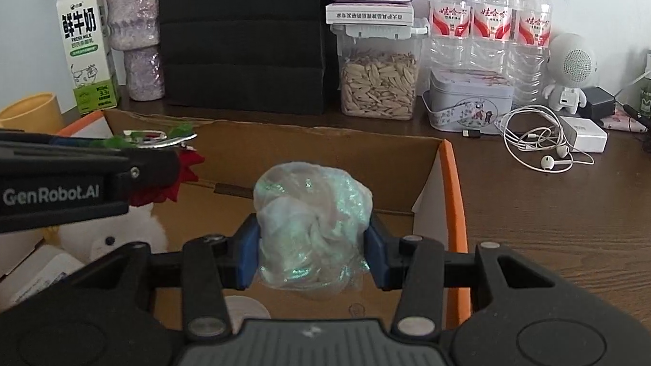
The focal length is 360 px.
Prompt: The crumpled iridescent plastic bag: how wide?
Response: 39mm

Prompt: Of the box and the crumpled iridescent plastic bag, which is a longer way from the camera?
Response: the box

